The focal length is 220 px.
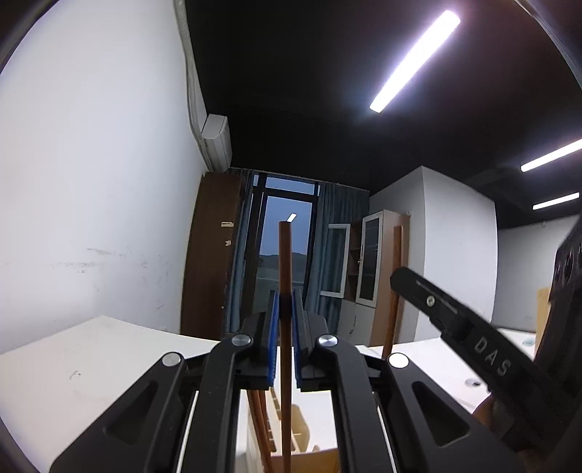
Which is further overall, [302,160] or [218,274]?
[302,160]

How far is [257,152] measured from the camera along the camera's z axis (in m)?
2.787

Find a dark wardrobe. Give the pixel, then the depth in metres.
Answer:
[211,254], 2.072 metres

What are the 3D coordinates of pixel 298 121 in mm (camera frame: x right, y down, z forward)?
(106, -1345, 2177)

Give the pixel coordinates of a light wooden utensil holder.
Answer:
(302, 432)

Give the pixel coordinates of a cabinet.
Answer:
(379, 261)

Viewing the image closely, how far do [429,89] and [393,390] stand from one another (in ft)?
7.236

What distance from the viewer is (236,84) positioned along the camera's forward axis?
5.456 feet

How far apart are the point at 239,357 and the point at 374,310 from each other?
7.389ft

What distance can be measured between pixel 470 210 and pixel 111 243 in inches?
131.82

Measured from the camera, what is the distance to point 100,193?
2.163ft

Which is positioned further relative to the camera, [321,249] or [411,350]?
[321,249]

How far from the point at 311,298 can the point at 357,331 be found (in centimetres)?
89.0

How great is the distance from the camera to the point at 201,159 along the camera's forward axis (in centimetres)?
203.4

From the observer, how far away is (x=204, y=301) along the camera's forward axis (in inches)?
79.71

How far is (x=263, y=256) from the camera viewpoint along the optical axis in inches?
126.12

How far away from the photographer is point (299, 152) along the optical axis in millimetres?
2754

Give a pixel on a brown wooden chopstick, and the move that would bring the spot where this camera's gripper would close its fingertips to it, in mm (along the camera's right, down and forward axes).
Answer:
(284, 261), offset (-2, -26, -7)

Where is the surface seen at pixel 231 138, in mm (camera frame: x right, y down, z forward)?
(-705, -1307, 2481)

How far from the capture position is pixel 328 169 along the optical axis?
3.023 meters

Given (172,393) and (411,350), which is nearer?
(172,393)
